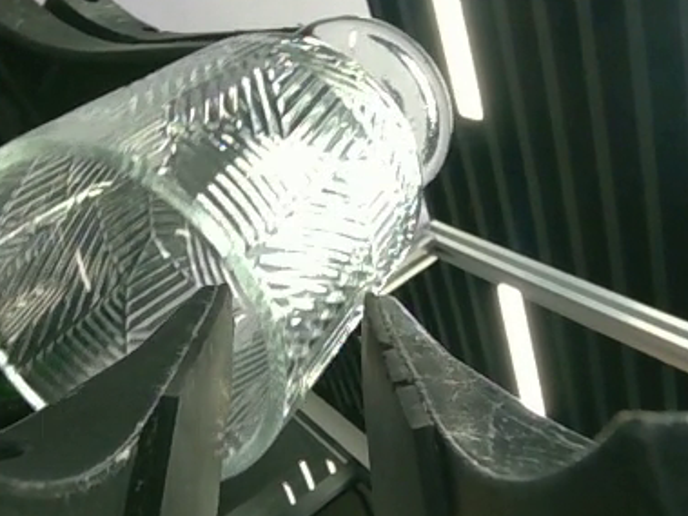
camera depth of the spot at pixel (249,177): 5.2 in.
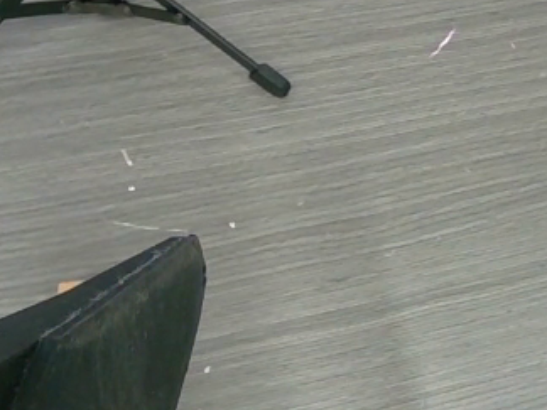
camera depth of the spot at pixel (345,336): 14.5 in.
